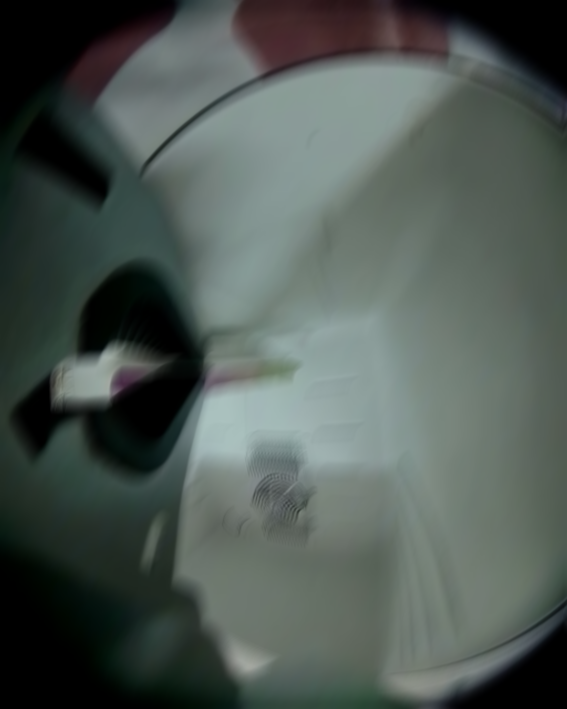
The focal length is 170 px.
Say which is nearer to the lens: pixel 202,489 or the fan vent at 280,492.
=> the fan vent at 280,492
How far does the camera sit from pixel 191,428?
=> approx. 0.078 metres
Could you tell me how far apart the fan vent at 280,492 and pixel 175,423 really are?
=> approx. 0.249 metres
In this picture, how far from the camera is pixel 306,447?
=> approx. 0.224 metres
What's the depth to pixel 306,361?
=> approx. 0.228 metres
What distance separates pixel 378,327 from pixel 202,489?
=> approx. 0.440 metres
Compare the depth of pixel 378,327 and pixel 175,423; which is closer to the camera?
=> pixel 175,423
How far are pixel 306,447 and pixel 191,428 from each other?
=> approx. 0.190 metres
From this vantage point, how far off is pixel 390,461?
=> approx. 0.178 metres
